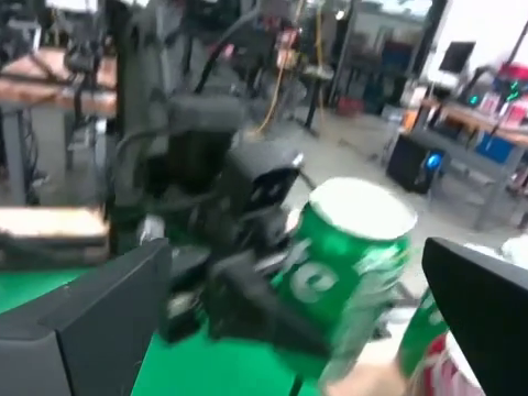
[INFO] the green can seen at column 348, row 256 distance from fingertips (metres): 0.073
